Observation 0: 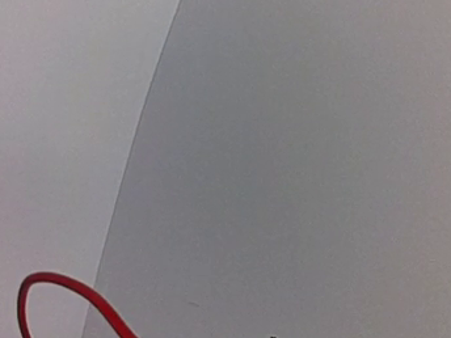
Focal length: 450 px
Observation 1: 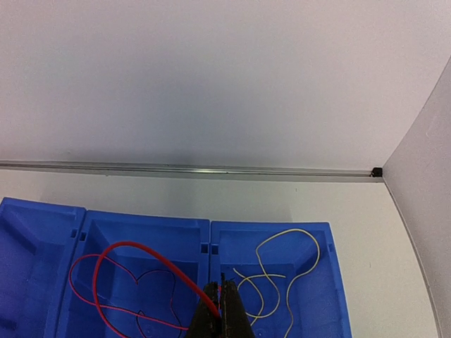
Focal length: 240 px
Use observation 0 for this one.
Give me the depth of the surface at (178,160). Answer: Estimated at 19.9 in.
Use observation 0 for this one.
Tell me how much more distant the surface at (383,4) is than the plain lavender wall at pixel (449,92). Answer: Around 1.7 in deeper.
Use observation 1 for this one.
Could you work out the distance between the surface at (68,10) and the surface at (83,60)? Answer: Around 3.4 in, point to point.
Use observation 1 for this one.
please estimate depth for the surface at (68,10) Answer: Maybe 9.9 in.
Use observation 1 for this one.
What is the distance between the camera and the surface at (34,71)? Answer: That's 12.2 in.
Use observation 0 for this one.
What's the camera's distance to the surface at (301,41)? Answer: Somewhere near 14.1 in.
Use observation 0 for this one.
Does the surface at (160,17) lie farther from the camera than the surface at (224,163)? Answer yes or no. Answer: Yes
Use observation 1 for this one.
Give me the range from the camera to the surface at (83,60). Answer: I'd say 12.4 in.
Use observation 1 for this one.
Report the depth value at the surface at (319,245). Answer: It's about 11.0 in away.
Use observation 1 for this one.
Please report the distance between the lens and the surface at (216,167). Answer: Maybe 19.9 in.
